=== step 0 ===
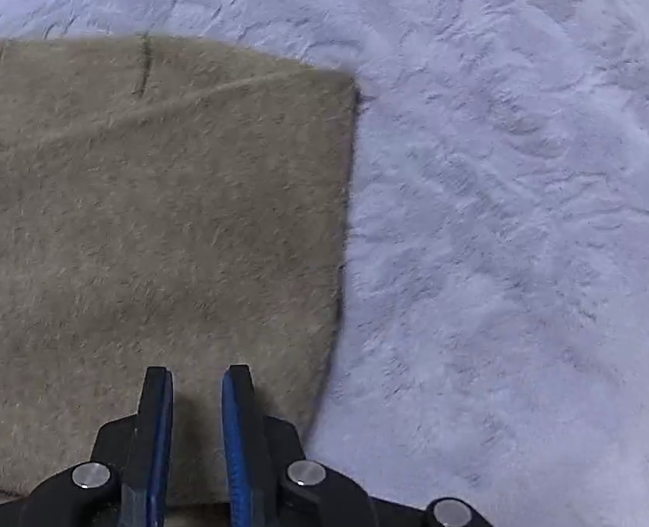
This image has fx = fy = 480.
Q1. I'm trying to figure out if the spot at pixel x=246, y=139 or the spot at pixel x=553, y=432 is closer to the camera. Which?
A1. the spot at pixel x=553, y=432

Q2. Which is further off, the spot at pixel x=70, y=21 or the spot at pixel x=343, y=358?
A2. the spot at pixel x=70, y=21

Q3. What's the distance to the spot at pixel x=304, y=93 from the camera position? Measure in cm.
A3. 16.3 cm

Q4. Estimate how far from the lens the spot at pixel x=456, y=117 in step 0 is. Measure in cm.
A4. 16.1 cm

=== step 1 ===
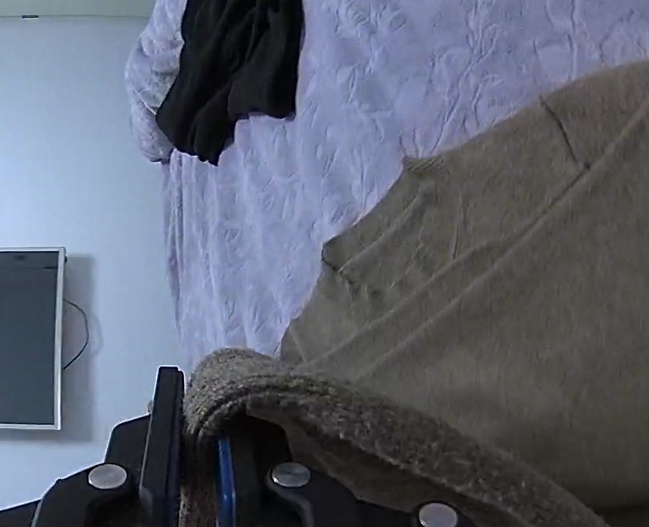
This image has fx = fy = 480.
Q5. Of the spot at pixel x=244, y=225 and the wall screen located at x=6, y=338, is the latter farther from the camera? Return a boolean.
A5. true

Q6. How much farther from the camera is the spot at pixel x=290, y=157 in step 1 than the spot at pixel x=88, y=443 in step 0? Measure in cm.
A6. 37.6 cm

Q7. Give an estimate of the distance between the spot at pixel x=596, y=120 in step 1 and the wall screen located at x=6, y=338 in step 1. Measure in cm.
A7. 172.8 cm

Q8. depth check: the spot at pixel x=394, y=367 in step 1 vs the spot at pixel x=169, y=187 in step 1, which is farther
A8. the spot at pixel x=169, y=187 in step 1

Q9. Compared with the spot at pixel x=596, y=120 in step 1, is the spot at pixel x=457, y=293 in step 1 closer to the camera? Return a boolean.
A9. false

